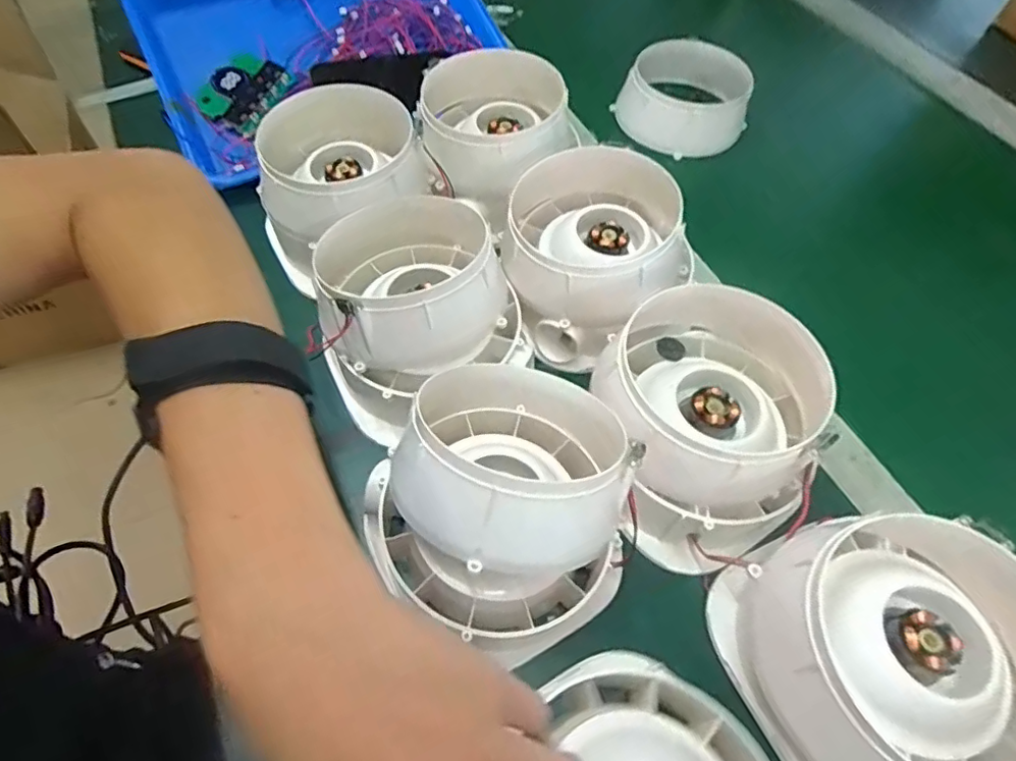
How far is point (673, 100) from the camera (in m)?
0.58
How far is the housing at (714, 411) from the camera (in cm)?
36.5
